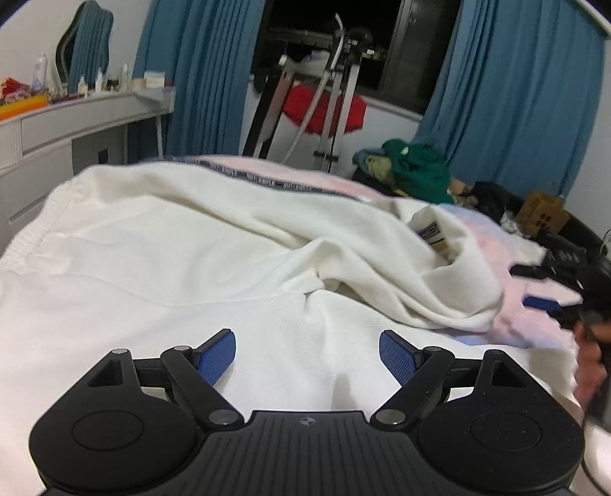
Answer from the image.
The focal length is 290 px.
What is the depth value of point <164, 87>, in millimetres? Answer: 1259 mm.
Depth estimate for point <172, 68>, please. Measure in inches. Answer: About 52.9 in.
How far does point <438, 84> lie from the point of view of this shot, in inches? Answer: 50.7 in from the camera.
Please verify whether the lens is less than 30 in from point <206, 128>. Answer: No.
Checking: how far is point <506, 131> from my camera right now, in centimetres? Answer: Maybe 135.9 cm.
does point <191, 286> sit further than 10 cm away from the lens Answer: Yes.
